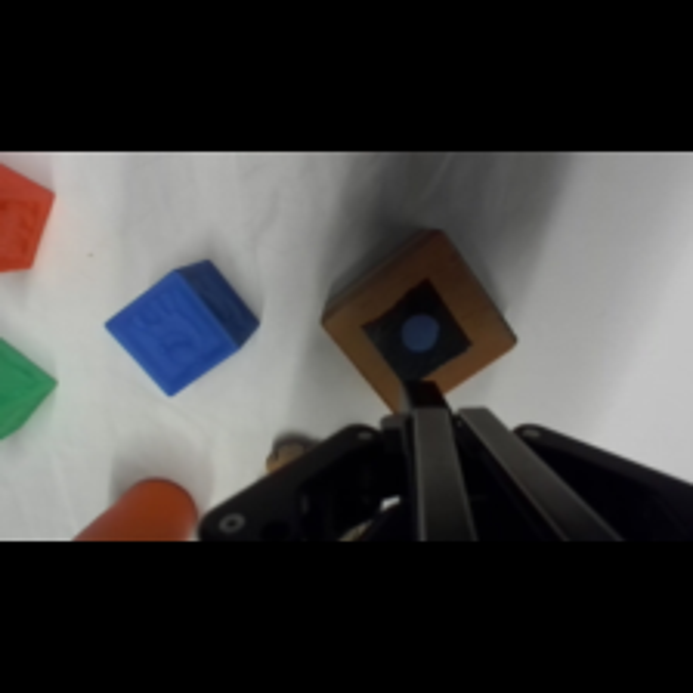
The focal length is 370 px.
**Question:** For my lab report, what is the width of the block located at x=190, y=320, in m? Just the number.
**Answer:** 0.068

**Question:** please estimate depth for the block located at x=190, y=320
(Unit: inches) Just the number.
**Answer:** 8.4

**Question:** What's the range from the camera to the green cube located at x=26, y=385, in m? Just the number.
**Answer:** 0.259

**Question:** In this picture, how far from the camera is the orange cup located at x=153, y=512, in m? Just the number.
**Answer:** 0.267

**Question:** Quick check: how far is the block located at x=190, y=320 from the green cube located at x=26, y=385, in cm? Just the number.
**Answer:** 14.5

